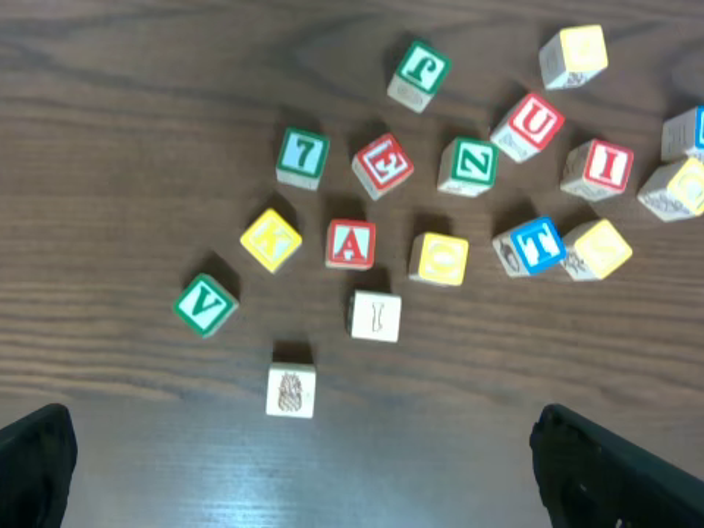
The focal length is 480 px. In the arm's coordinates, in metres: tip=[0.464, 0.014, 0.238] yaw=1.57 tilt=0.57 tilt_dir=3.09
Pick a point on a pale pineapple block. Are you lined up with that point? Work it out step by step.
Pale pineapple block: at (291, 379)
Where the gripper would land: (286, 349)
Gap right in the picture ≈ 0.003 m
Gap up in the picture ≈ -0.017 m
Picture right, in the arm's axes = (cos(yaw), sin(yaw)) = (cos(1.57), sin(1.57)) = (0.001, 1.000)
Picture up, in the arm's axes = (-sin(yaw), cos(yaw)) = (-1.000, 0.001)
Move = gap right × picture right + gap up × picture up = 0.003 × (0.001, 1.000) + (-0.017) × (-1.000, 0.001) = (0.017, 0.003) m
New position = tip + move = (0.464, 0.014) + (0.017, 0.003) = (0.481, 0.017) m
Length of the move = √(0.017² + 0.003²) = 0.017 m
Lined up (within 0.02 m)? 0.017 < 0.02, so yes
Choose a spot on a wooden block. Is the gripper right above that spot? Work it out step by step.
Wooden block: at (272, 239)
Where the gripper would land: (286, 349)
Gap right in the picture ≈ -0.010 m
Gap up in the picture ≈ 0.073 m
Picture right, in the arm's axes = (cos(yaw), sin(yaw)) = (cos(1.57), sin(1.57)) = (0.001, 1.000)
Picture up, in the arm's axes = (-sin(yaw), cos(yaw)) = (-1.000, 0.001)
Move = gap right × picture right + gap up × picture up = -0.010 × (0.001, 1.000) + 0.073 × (-1.000, 0.001) = (-0.073, -0.010) m
New position = tip + move = (0.464, 0.014) + (-0.073, -0.010) = (0.391, 0.004) m
Length of the move = √((-0.073)² + (-0.010)²) = 0.074 m
Lined up (within 0.02 m)? 0.074 ≥ 0.02, so no
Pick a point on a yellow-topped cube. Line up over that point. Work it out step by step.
Yellow-topped cube: at (440, 251)
Where the gripper would land: (286, 349)
Gap right in the picture ≈ 0.100 m
Gap up in the picture ≈ 0.066 m
Picture right, in the arm's axes = (cos(yaw), sin(yaw)) = (cos(1.57), sin(1.57)) = (0.001, 1.000)
Picture up, in the arm's axes = (-sin(yaw), cos(yaw)) = (-1.000, 0.001)
Move = gap right × picture right + gap up × picture up = 0.100 × (0.001, 1.000) + 0.066 × (-1.000, 0.001) = (-0.066, 0.100) m
New position = tip + move = (0.464, 0.014) + (-0.066, 0.100) = (0.398, 0.114) m
Length of the move = √((-0.066)² + 0.100²) = 0.120 m
Lined up before moving (within 0.02 m)? 0.120 ≥ 0.02, so no
